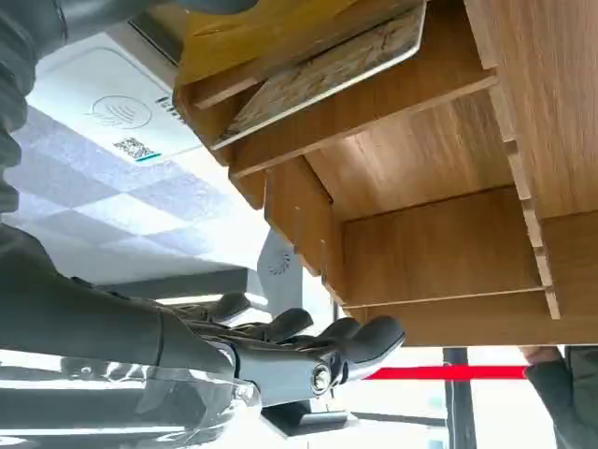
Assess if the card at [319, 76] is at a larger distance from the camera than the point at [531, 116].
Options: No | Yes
No
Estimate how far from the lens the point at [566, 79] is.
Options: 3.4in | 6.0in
6.0in
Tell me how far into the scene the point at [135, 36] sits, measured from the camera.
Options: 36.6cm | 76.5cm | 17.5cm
17.5cm
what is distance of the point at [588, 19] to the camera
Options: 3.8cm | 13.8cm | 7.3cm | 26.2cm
13.8cm
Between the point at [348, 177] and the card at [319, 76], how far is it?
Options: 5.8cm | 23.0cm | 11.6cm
11.6cm
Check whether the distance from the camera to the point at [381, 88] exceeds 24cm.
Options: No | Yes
No
